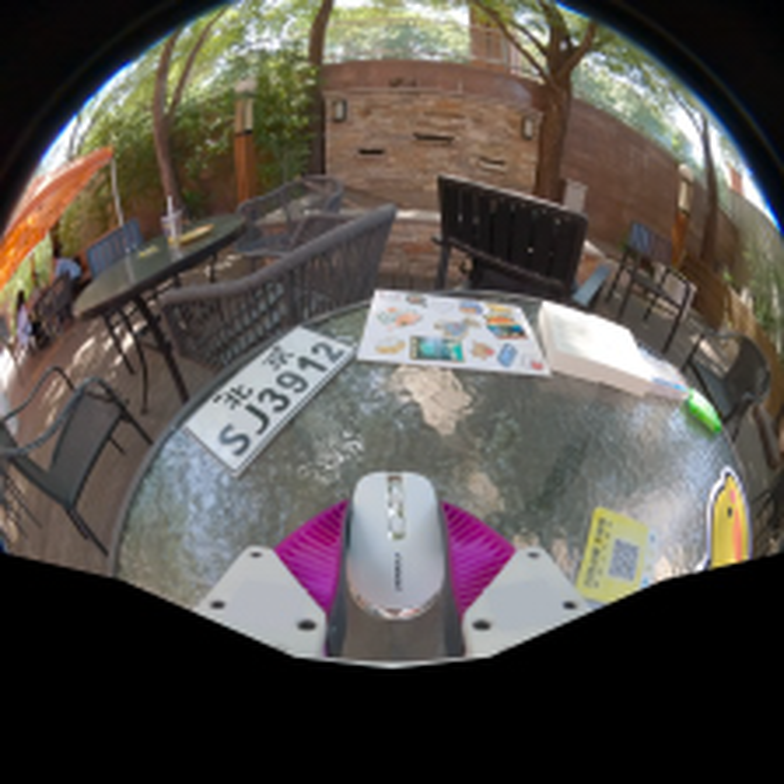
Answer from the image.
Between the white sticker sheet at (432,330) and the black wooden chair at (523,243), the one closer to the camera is the white sticker sheet.
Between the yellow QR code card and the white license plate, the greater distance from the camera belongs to the white license plate.
